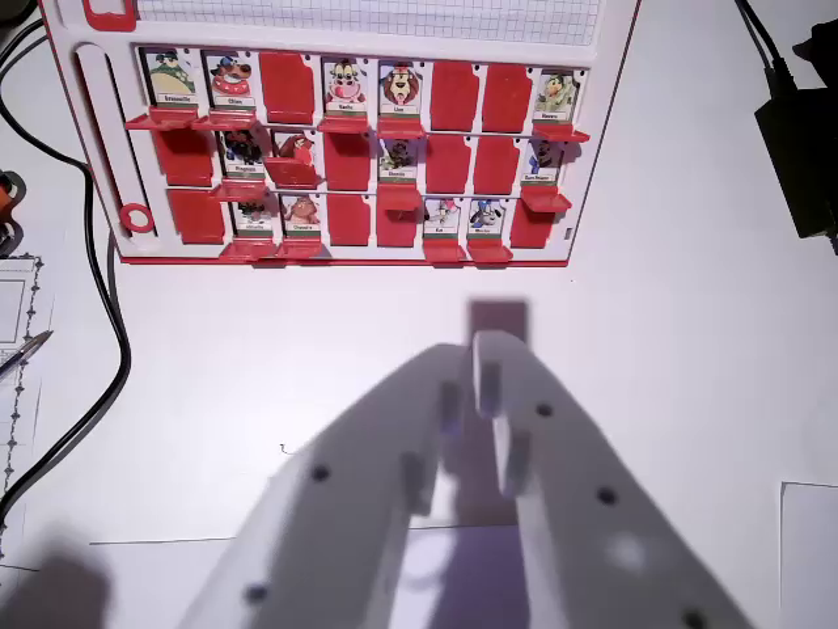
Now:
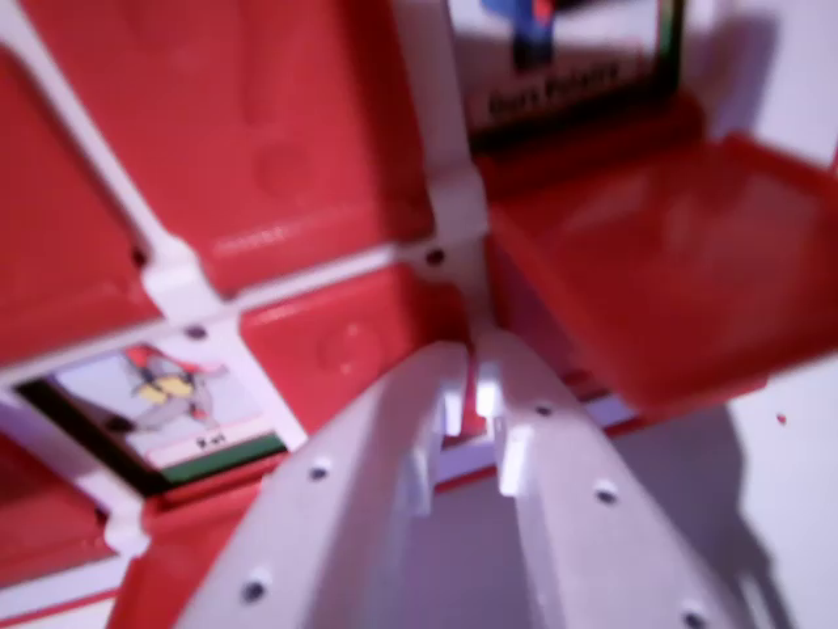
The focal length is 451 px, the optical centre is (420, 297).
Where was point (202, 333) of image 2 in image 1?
[461, 200]
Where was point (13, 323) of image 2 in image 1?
[441, 185]
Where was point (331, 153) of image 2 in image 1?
[501, 176]
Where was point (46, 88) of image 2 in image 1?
[472, 156]
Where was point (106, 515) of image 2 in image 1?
[414, 236]
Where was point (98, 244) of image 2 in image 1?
[463, 178]
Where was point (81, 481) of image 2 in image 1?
[418, 224]
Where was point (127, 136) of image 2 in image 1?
[478, 165]
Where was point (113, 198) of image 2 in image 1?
[468, 172]
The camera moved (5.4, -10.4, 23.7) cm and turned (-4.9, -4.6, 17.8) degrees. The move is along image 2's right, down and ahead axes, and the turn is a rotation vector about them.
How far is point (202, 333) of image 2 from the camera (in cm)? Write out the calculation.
Match in image 1: (461, 200)
Lens distortion: small
Without the rotation = (461, 200) rotated by (4.9, 4.6, -17.8) degrees = (460, 145)
Disparity in x = 460 - 202 = 258 px
Pixels from centre = 460 - 420 = 40 px
Depth = (focal length × move right - pixels from centre × move ahead) / disparity = (451 × 5.4 - 40 × 23.7) / 258 = (2435.4 - 948) / 258 = 1487.4 / 258 = 5.8 cm
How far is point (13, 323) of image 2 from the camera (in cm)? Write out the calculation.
Match in image 1: (441, 185)
Lens distortion: small
Without the rotation = (441, 185) rotated by (4.9, 4.6, -17.8) degrees = (435, 136)
Disparity in x = 435 - 13 = 422 px
Pixels from centre = 435 - 420 = 15 px
Depth = (focal length × move right - pixels from centre × move ahead) / disparity = (451 × 5.4 - 15 × 23.7) / 422 = (2435.4 - 355.5) / 422 = 2079.9 / 422 = 4.9 cm
